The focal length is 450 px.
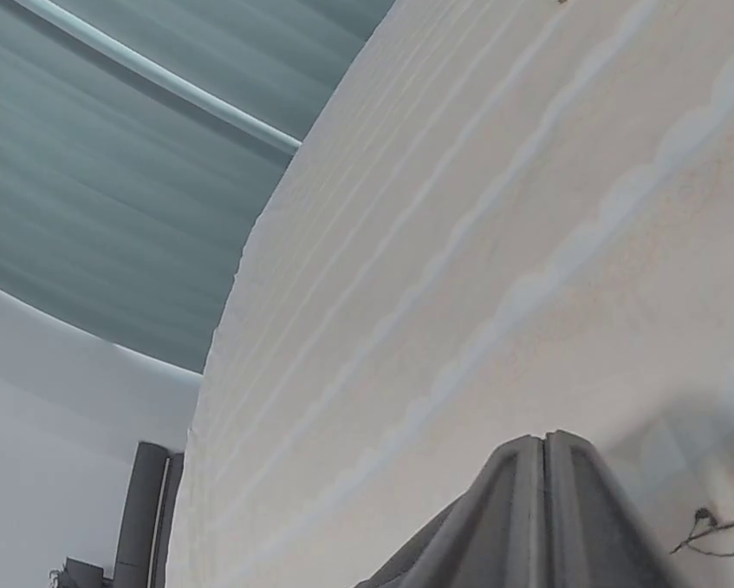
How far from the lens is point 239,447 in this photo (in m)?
0.57

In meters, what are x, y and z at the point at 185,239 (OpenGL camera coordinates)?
(-0.796, 0.209, -1.999)

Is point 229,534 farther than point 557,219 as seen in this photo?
Yes

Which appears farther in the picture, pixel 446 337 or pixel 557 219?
pixel 446 337

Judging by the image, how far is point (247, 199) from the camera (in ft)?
6.08

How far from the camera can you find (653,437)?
10.3 centimetres

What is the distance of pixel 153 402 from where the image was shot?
2.39 meters

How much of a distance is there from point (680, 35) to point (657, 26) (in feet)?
0.06

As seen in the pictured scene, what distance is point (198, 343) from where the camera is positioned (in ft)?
8.05

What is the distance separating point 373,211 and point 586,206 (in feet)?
0.86

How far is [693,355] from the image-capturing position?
0.321 ft

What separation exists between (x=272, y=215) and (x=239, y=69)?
640mm

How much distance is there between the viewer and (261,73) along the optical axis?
4.831 feet

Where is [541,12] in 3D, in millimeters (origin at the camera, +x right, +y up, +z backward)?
(105, 185, -243)

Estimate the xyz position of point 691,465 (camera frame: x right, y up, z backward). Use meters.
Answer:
(0.076, -0.047, -0.091)

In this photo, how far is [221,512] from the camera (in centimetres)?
56.5

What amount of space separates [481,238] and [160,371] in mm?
2620

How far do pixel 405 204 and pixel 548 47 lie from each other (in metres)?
0.15

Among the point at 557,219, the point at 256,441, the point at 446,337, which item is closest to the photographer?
the point at 557,219

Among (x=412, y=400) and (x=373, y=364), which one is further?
(x=373, y=364)

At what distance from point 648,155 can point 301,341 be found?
38.1cm

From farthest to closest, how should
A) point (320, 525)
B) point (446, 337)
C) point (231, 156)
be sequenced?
point (231, 156)
point (320, 525)
point (446, 337)

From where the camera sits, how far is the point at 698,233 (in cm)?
10.4
